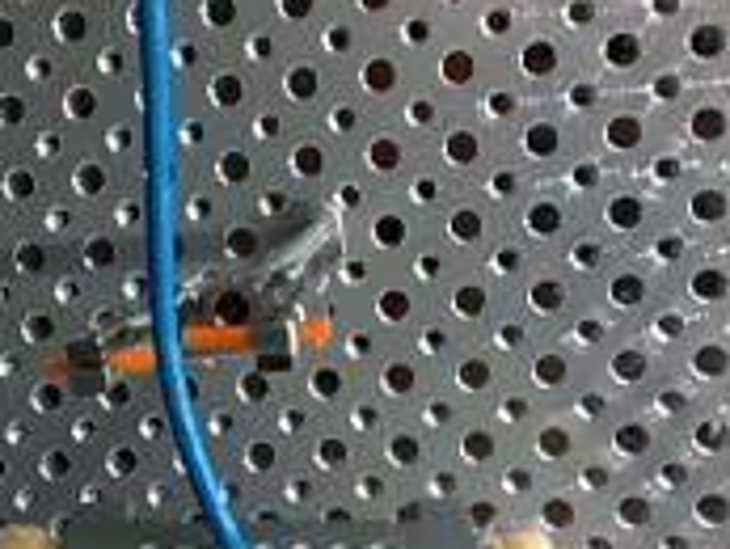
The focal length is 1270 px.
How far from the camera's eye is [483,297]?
1.086ft

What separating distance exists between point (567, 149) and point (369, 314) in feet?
0.207

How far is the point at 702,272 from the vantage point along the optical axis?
1.086ft

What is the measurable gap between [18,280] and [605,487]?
0.163 meters

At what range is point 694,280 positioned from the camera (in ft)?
1.047

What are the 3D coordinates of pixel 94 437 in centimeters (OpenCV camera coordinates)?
(-7.3, 4.4, 33.8)

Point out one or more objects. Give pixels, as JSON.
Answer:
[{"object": "orange clip", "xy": [191, 344]}]

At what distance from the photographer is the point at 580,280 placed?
12.68 inches

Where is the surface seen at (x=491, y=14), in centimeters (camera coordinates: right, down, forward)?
(3.0, -6.3, 32.2)

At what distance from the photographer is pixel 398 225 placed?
33.3 cm

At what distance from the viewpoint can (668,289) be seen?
321 millimetres

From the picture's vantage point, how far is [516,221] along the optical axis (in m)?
0.321

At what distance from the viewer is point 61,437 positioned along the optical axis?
0.339 m

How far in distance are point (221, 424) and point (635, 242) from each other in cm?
11.7

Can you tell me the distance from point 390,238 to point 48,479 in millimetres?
114
